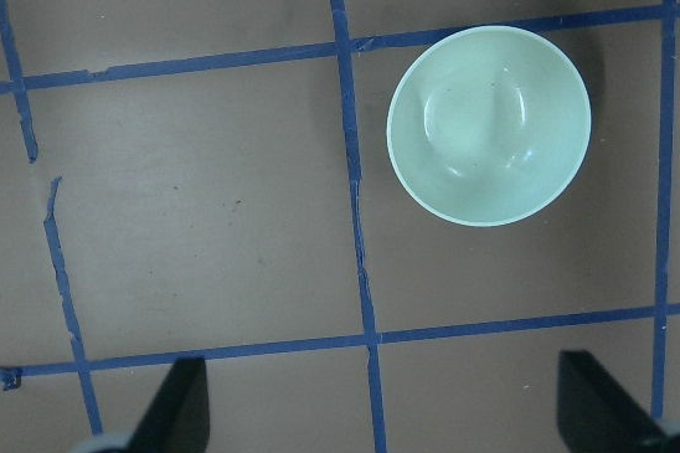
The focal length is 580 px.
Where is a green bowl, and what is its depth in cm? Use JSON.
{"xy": [489, 122], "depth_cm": 43.8}
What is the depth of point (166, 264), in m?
0.471
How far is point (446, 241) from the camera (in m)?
0.464
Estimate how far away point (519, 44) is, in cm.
38.8
